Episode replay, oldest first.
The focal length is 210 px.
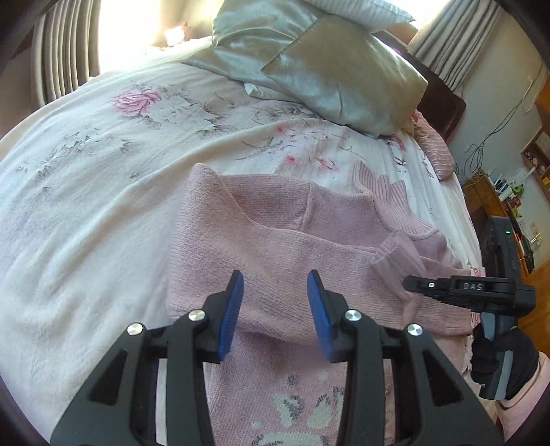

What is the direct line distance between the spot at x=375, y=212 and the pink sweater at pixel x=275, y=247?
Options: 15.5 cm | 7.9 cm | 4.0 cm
15.5 cm

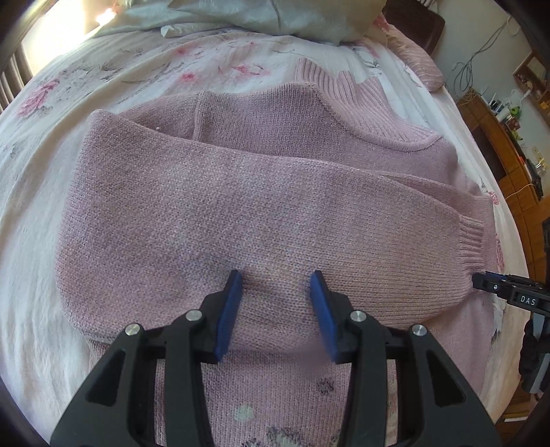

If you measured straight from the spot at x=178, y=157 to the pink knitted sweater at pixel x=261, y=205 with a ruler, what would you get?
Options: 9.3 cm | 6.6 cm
6.6 cm

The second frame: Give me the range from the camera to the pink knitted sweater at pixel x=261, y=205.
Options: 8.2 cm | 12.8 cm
12.8 cm

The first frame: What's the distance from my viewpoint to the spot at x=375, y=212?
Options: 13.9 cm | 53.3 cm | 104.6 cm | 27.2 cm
27.2 cm

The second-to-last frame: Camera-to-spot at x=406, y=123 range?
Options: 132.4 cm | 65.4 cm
65.4 cm

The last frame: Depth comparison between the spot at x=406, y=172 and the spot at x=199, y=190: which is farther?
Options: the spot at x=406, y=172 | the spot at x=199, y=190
the spot at x=406, y=172

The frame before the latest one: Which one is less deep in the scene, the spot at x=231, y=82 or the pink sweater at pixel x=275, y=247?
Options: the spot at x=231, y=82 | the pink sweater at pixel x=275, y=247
the pink sweater at pixel x=275, y=247

